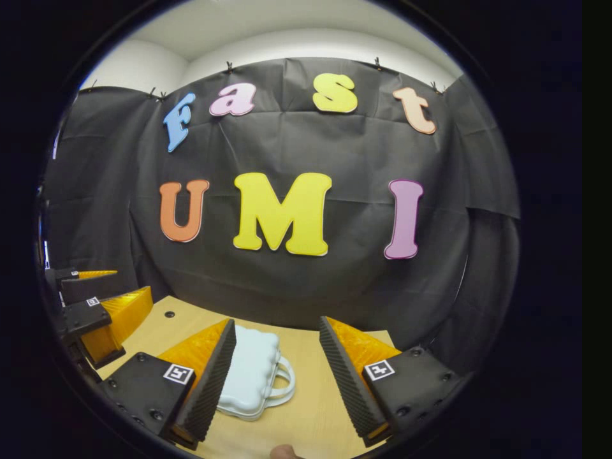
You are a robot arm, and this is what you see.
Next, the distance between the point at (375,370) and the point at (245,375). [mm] 501
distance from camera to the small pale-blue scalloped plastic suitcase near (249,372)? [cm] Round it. 38
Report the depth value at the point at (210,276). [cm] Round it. 79
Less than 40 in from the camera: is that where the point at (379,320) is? Yes.
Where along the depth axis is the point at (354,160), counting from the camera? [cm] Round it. 67
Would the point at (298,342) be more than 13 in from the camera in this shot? Yes.
